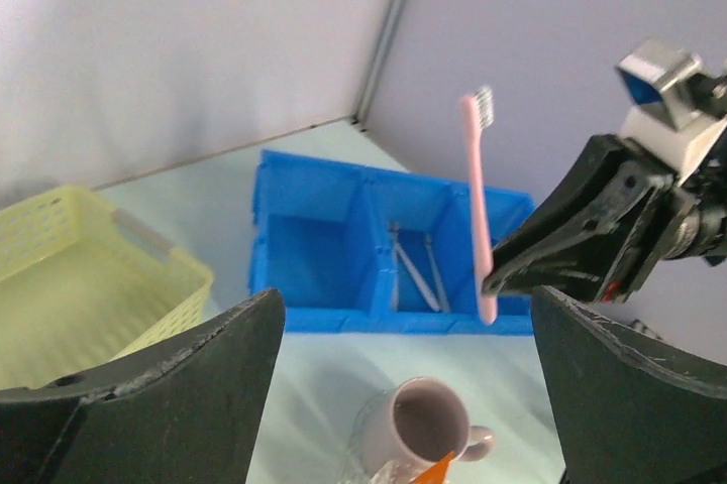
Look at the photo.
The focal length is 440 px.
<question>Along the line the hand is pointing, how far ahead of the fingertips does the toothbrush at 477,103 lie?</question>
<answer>About 11 cm.</answer>
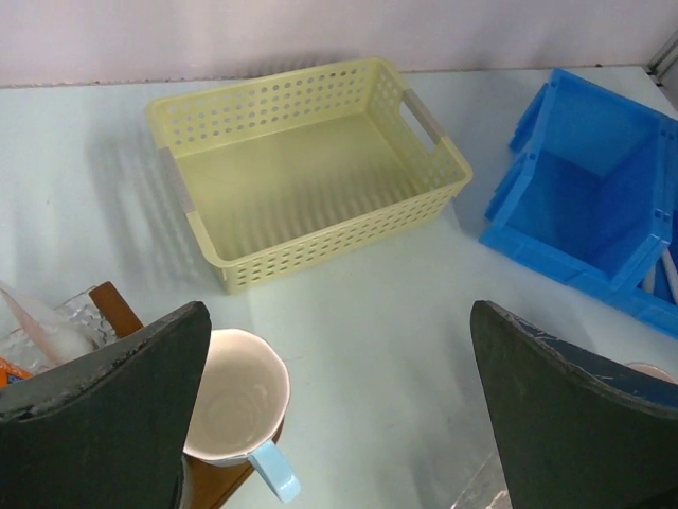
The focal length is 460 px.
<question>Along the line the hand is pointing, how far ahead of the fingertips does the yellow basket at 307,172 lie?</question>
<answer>About 36 cm.</answer>
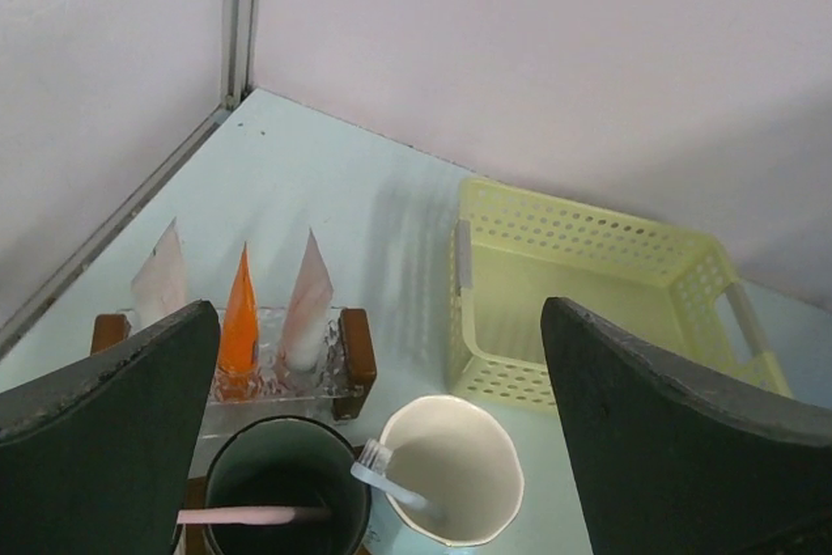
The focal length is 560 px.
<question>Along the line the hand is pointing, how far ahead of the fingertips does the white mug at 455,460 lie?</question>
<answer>About 4 cm.</answer>
